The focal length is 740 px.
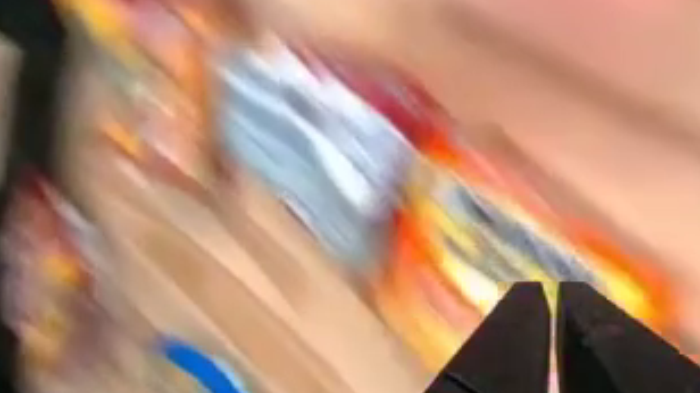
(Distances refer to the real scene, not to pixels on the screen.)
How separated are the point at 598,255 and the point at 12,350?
60.9 cm

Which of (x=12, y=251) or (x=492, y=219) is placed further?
(x=12, y=251)

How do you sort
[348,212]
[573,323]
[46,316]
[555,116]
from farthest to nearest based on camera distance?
[46,316]
[348,212]
[555,116]
[573,323]

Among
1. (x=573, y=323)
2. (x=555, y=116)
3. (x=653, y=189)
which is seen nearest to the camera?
(x=573, y=323)

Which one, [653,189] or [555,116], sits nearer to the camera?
[653,189]

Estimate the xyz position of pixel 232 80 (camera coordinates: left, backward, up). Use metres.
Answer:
(0.058, -0.400, 0.060)

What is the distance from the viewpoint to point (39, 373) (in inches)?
28.00

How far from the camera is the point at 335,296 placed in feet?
1.42

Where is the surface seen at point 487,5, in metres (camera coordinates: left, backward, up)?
(-0.065, -0.341, 0.089)

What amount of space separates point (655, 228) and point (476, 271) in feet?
0.26

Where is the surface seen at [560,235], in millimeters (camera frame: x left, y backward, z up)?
(-86, -294, -16)

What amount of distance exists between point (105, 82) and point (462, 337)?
37.3 cm

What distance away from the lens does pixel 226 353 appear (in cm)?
51.2

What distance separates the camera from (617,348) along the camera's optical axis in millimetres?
78

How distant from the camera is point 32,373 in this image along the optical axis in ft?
2.37

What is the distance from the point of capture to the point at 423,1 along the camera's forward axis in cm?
36.7

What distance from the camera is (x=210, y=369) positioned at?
0.49 meters

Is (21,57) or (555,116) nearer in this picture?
(555,116)

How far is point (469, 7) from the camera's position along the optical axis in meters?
0.35

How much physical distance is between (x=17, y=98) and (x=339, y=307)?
14.37 inches

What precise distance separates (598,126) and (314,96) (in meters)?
0.13

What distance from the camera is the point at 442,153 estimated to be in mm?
327

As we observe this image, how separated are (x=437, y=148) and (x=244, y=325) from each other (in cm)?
22.2
